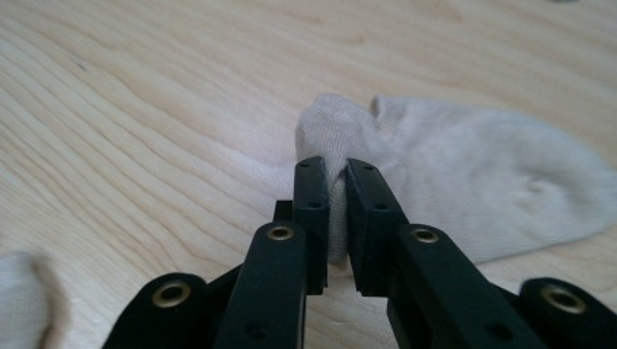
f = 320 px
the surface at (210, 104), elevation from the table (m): 0.00
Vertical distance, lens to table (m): 0.14
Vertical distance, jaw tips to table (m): 0.03
